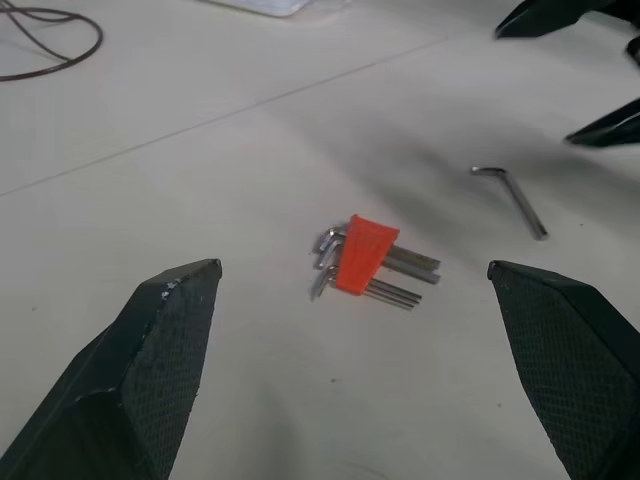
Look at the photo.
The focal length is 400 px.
Q1. The loose hex key at (515, 194): more than 40 cm from the lens or not?
A1. No.

Q2. Okay, the point at (325, 312) versus the point at (518, 348): which one's closer to the camera? Answer in a sentence.
A2. It's the point at (518, 348).

Q3. What's the spatial distance between the point at (198, 372) and the loose hex key at (515, 194), in centimetres? Tell me briefly.
A3. Straight line: 23.4 cm.

Q4. What distance separates the point at (279, 16) from the camera, in centimetres? Answer in a sentence.
A4. It's about 44.1 cm away.

